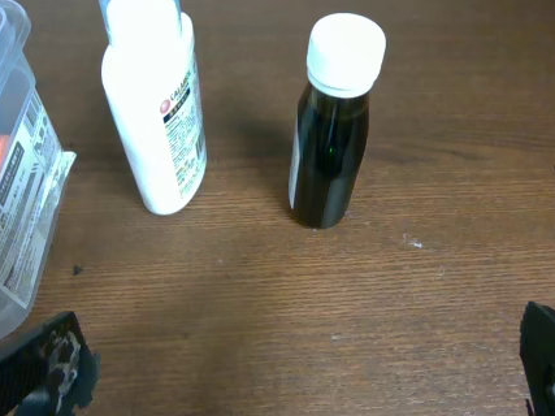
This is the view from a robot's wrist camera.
Which side of the white bottle located at column 154, row 117, left or right from the camera's view, is nearer to the dark bottle located at column 330, row 143 for a hand to reach in? Return JSON.

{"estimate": "right"}

Would a robot be mistaken if it reported that the white bottle located at column 154, row 117 appears right of the dark bottle located at column 330, row 143 in the camera image? Return JSON.

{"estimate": "yes"}

